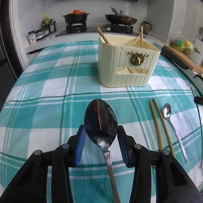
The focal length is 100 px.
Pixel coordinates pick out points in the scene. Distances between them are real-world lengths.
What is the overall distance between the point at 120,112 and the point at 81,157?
0.418 ft

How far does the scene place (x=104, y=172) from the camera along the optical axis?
13.4cm

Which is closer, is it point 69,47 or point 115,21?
point 69,47

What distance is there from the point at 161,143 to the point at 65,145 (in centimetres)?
18.9

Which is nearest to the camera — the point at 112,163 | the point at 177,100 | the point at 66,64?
the point at 112,163

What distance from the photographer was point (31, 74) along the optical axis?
1.029 feet

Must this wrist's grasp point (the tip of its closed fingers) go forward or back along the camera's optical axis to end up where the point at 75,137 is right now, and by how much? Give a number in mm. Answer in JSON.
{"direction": "back", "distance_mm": 41}

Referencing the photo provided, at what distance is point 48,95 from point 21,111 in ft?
0.316

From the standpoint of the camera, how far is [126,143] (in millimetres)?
81

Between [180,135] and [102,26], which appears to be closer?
[180,135]

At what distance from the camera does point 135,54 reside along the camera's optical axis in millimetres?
195

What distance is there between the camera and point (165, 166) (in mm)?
46

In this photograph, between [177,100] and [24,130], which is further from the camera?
[177,100]

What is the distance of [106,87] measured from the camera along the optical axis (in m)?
0.271

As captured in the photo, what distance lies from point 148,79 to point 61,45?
559 millimetres

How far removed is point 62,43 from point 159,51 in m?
0.603

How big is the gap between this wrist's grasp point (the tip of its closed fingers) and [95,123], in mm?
32

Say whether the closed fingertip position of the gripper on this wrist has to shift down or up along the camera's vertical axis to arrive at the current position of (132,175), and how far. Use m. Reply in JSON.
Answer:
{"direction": "down", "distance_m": 0.096}

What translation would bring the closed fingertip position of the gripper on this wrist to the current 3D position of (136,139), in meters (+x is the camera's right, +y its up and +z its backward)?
(0.073, -0.039, -0.046)

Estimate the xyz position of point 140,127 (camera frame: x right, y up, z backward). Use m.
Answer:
(0.087, -0.056, -0.195)

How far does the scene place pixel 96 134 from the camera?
98 mm

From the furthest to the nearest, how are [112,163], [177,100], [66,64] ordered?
1. [66,64]
2. [177,100]
3. [112,163]

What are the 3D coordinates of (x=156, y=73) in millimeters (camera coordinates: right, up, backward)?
(229, 119, -346)

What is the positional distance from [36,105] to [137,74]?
28.9 centimetres

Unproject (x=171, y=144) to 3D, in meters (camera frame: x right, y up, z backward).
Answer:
(0.159, -0.096, -0.160)

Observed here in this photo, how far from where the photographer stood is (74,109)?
21.9 centimetres

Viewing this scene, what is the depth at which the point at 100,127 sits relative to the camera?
0.098 m
